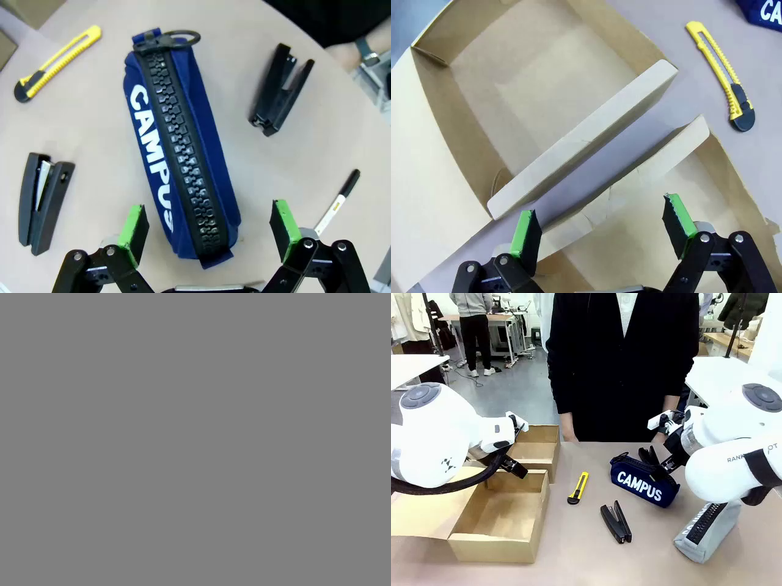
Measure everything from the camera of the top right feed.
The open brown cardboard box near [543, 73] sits 25.5 centimeters from the camera.
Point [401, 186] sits 16.6 centimeters from the camera.
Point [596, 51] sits 24.8 centimeters from the camera.
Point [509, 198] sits 15.6 centimeters from the camera.
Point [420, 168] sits 16.8 centimeters from the camera.
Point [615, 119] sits 15.4 centimeters from the camera.
